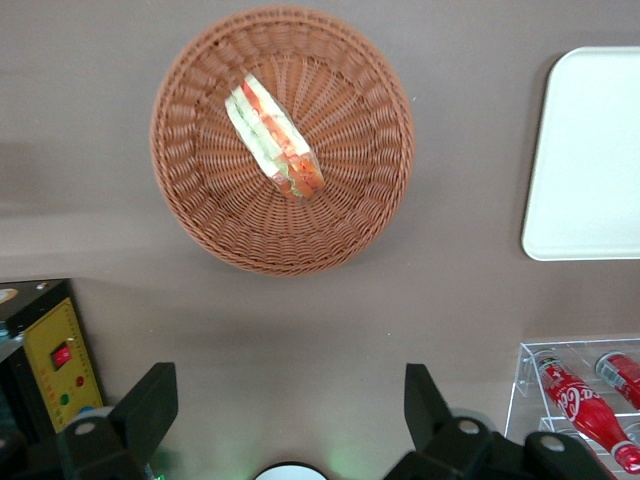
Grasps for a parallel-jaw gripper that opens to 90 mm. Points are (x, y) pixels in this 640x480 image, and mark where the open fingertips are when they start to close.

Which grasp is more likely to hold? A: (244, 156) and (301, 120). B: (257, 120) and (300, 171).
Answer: A

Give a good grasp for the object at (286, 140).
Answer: [[248, 163], [302, 117]]

